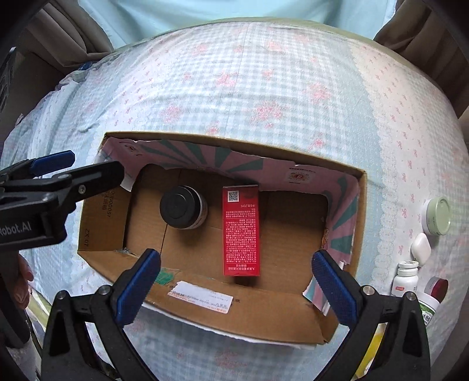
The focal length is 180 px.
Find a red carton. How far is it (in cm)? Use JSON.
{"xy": [240, 200], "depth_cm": 20.3}
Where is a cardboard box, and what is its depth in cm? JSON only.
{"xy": [269, 308], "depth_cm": 16.8}
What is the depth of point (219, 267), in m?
0.231
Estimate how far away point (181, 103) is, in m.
0.287
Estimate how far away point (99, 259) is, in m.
0.179
